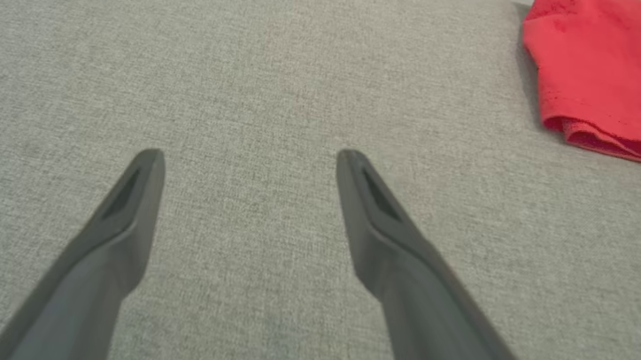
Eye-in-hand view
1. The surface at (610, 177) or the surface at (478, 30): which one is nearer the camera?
the surface at (610, 177)
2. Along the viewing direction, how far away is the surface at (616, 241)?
It's about 21.9 centimetres away.
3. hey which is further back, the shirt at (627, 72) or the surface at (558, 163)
The farther one is the shirt at (627, 72).
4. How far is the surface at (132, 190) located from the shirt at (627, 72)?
Roughly 30.6 centimetres in a straight line.
